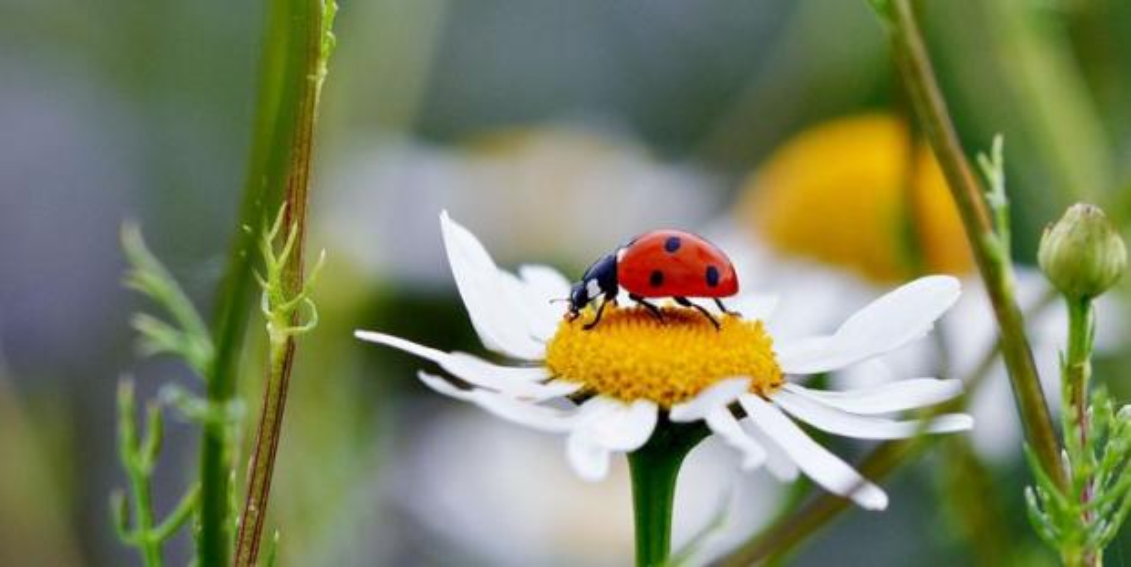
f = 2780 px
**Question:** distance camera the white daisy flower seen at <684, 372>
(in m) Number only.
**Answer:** 0.121

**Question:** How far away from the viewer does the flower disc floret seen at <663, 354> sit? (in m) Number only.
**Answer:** 0.122

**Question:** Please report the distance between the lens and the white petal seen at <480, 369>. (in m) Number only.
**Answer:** 0.123

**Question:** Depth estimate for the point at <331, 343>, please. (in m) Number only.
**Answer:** 0.201

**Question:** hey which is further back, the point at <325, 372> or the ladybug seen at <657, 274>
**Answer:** point at <325, 372>

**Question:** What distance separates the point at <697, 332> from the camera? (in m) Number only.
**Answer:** 0.126

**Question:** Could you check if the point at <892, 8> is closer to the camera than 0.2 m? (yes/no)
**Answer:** Yes

